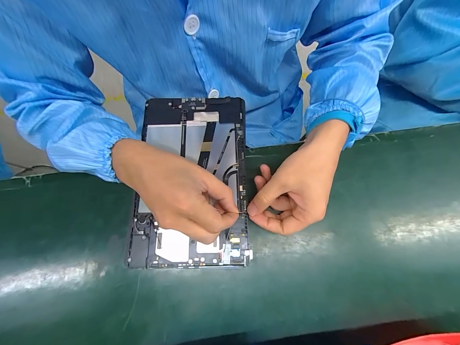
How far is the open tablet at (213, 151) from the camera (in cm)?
27.7
